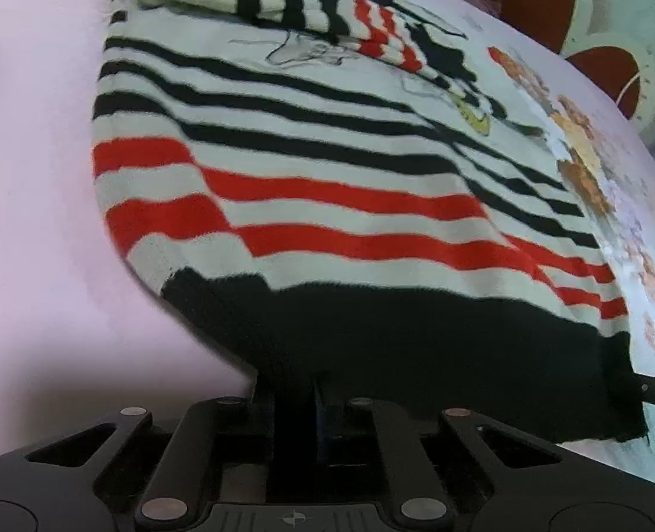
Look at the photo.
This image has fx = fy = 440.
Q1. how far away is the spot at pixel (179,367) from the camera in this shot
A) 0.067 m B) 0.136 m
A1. B)

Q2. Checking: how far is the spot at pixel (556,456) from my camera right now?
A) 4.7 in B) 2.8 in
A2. B)

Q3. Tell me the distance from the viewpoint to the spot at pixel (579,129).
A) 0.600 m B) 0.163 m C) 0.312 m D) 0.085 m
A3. A)

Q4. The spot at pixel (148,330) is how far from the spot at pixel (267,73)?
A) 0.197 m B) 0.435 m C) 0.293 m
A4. A)

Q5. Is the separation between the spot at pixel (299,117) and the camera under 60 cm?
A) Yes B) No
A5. A)

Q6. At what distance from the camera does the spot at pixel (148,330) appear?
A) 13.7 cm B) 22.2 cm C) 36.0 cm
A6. A)

